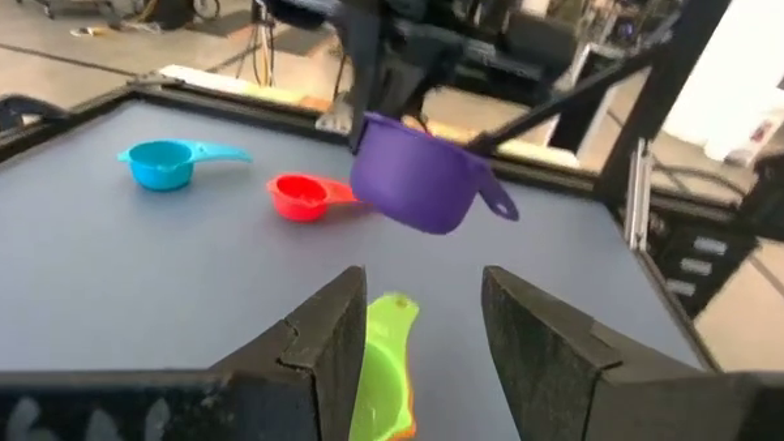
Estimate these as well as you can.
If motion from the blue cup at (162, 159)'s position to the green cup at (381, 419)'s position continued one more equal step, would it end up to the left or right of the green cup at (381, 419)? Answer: Right
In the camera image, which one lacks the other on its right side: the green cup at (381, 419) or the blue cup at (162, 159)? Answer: The green cup
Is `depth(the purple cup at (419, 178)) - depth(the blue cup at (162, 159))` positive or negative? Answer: Negative
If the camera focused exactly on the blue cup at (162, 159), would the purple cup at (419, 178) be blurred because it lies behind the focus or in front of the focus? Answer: In front of the focus
